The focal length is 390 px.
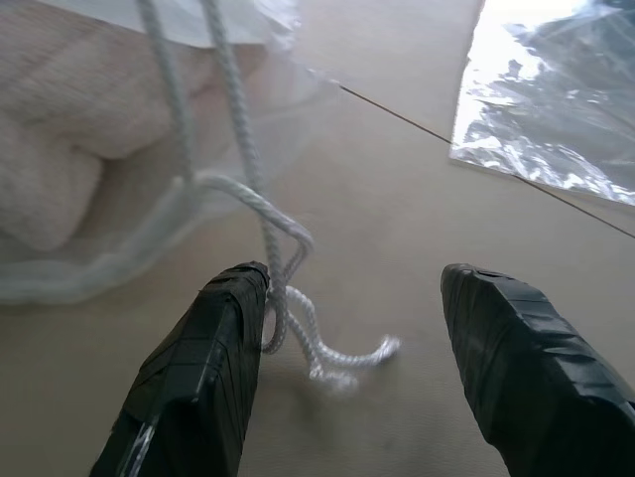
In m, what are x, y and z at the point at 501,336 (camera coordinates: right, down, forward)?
(0.033, 0.017, 0.069)

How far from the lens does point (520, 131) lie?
0.179 metres

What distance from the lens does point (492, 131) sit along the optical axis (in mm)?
179

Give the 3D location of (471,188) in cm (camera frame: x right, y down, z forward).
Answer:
(6.5, -2.1, 16.1)

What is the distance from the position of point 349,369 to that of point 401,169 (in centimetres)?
9.0

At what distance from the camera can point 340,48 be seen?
0.215 m

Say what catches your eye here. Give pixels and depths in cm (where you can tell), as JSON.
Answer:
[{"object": "bench", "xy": [396, 210], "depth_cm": 15.0}, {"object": "bag", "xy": [149, 238]}]

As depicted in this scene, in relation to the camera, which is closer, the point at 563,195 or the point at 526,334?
the point at 526,334

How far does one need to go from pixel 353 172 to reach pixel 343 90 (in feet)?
0.176

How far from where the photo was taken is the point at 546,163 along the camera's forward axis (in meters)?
0.170

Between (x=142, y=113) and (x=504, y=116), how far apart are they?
160mm

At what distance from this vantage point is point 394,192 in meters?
0.155

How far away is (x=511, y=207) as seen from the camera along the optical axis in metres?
0.158

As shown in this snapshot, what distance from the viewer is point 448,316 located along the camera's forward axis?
3.70 inches

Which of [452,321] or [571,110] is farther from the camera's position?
[571,110]

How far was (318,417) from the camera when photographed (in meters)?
0.100

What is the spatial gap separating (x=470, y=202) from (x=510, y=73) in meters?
0.098

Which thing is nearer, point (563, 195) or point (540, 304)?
point (540, 304)
